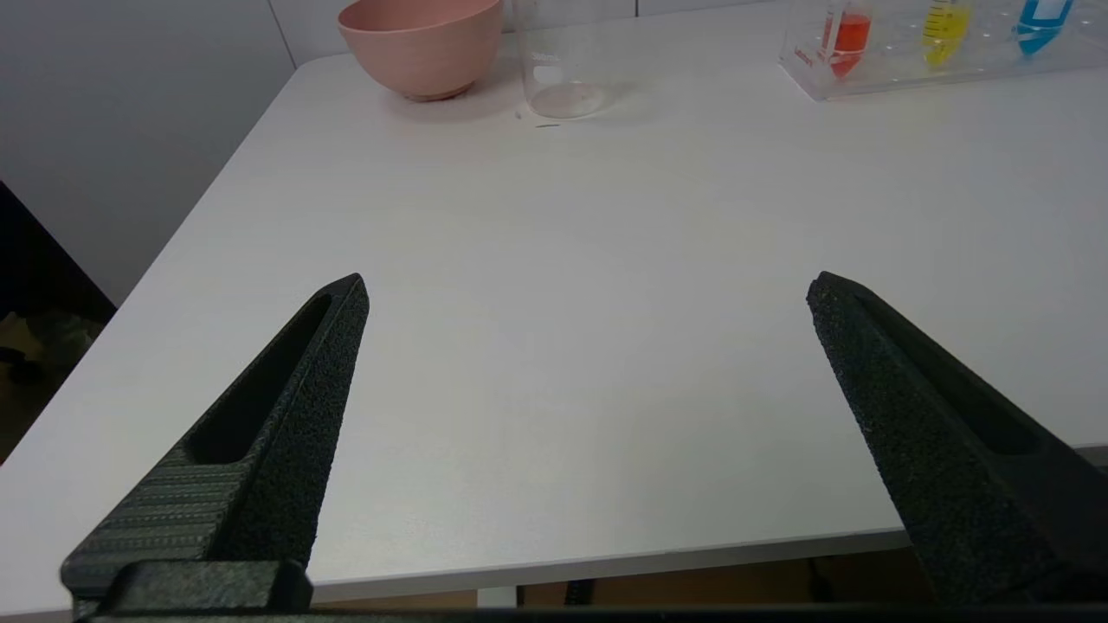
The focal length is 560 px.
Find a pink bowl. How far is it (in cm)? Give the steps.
Pixel: (421, 41)
Edges: (351, 50), (496, 50)
Apparent span = 496 - 351 = 145 px
True span ≈ 12.3 cm
Depth = focal length × true span / apparent span = 560 × 12.3 / 145 = 47.5 cm
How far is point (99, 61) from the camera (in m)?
0.64
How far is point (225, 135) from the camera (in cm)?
70.6
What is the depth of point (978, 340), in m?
0.26
